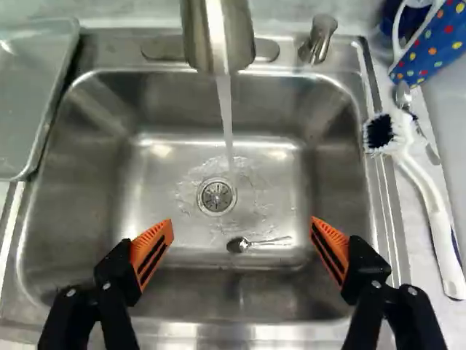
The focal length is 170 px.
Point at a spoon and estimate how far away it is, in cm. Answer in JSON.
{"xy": [237, 245], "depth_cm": 46.2}
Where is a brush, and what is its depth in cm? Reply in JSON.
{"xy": [429, 189], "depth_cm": 25.9}
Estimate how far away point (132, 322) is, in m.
0.233
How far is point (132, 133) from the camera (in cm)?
45.5
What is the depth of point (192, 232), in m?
0.469
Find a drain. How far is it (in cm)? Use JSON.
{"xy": [216, 197], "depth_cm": 49.3}
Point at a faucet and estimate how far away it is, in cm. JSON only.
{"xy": [196, 36], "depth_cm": 11.5}
